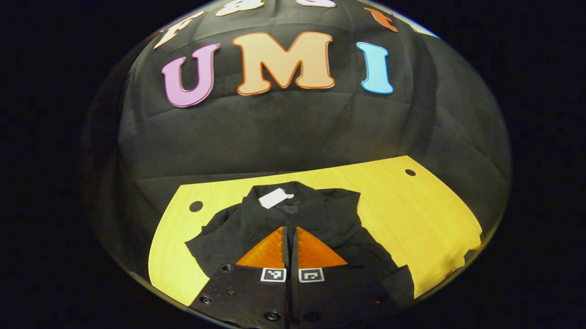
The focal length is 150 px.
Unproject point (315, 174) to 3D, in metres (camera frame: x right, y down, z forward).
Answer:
(0.083, 0.034, 0.545)

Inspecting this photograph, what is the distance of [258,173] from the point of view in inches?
24.28

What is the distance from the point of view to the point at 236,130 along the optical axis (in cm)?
51.4

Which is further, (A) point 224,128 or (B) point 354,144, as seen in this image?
(B) point 354,144

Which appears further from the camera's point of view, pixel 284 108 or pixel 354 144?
pixel 354 144

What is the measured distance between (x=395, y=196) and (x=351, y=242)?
259 millimetres

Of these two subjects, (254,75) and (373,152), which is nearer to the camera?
(254,75)

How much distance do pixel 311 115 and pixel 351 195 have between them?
13.89 inches

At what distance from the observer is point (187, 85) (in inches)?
14.90

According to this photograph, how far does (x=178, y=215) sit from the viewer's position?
314 mm

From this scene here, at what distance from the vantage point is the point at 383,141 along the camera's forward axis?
57.0 centimetres

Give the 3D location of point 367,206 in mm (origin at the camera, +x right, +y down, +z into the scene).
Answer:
(217, 134, 370)

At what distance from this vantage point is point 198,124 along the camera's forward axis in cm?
47.7

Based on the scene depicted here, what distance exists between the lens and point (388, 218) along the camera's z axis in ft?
1.027

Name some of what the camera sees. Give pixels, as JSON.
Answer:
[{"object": "pinched sleeve", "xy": [256, 218]}]

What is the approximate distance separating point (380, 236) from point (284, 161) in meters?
0.475

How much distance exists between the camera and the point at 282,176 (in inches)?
21.22

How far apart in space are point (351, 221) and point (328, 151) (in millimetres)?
368
